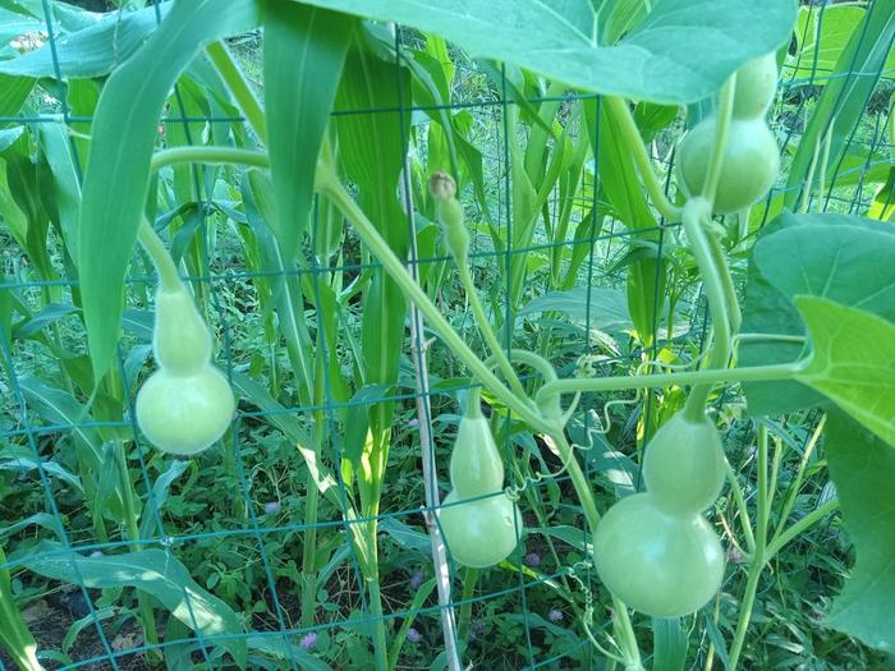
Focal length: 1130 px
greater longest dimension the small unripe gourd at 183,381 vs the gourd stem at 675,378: The gourd stem
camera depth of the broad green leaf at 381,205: 97 cm
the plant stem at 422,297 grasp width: 1 cm
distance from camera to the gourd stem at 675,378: 65 cm
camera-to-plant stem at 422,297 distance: 73 cm
